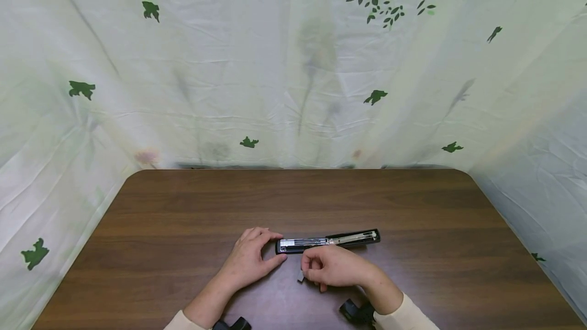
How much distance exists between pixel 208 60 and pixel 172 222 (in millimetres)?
405

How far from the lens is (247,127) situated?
0.553 meters

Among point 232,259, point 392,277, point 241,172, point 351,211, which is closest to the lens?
point 232,259

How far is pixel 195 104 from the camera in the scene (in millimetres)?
490

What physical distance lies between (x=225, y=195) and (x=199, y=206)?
0.067 metres

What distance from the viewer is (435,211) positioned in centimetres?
58.2

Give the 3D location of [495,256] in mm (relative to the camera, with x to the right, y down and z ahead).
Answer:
(439, 231, 499)

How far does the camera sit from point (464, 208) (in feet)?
1.947

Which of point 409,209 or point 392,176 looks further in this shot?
point 392,176

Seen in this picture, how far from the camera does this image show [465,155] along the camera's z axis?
65.4 centimetres

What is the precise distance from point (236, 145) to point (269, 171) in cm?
12.1

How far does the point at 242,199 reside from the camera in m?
0.570

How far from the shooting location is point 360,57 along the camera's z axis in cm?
40.7

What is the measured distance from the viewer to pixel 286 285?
44.2cm

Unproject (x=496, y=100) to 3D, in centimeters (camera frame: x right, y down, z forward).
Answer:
(44.8, -16.5, 50.8)

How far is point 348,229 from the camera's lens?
1.734ft

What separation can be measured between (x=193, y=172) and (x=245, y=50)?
39.7 cm

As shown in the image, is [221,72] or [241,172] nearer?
[221,72]

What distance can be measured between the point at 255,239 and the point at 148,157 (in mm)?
401

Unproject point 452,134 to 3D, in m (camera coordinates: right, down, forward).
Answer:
(0.415, -0.094, 0.604)

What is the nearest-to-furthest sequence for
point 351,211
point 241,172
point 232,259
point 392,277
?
point 232,259 < point 392,277 < point 351,211 < point 241,172

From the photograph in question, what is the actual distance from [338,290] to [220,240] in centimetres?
27.5

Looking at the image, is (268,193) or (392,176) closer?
(268,193)
